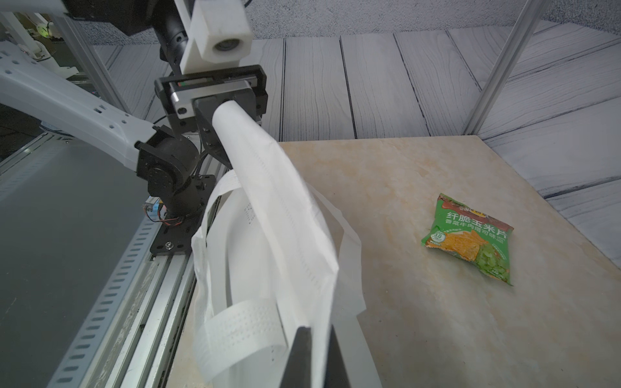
Fingertips to the green snack packet at (466, 233): how far?
About 0.366 m.

